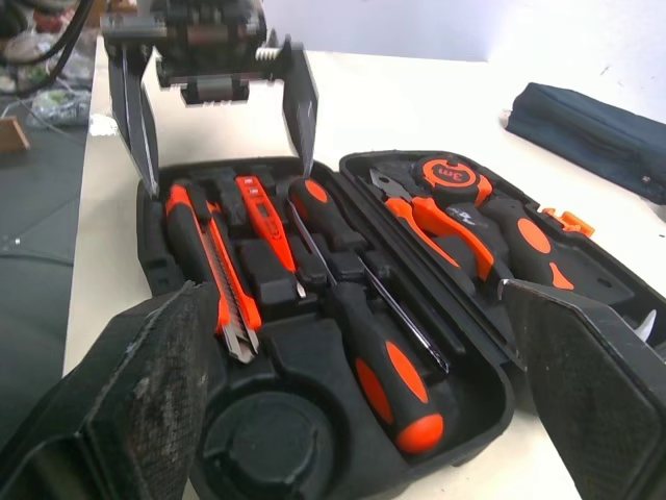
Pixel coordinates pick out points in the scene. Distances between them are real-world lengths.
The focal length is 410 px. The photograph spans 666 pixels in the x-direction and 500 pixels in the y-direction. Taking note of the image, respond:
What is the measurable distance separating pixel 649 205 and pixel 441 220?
1.028 feet

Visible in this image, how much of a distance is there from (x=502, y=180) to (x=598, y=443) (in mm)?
325

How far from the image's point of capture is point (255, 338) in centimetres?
20.1

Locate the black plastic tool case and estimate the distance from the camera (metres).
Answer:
(154, 266), 0.215 metres

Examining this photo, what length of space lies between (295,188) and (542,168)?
1.115 feet

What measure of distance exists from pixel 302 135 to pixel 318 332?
0.391 ft

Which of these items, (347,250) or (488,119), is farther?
(488,119)

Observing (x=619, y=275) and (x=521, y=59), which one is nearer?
(x=619, y=275)

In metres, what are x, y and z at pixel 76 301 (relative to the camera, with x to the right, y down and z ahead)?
(-0.141, 0.027, 0.225)

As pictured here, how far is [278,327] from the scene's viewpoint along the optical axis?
0.725 feet

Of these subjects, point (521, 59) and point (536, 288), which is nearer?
point (536, 288)

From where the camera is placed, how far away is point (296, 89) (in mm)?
240

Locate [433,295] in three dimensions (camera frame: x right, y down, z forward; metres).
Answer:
(0.056, 0.024, 0.228)

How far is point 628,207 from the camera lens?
436 millimetres

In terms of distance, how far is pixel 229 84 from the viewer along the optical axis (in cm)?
23.0

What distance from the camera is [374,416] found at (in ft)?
0.57

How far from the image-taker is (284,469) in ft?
0.51

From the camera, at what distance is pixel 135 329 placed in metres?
0.07
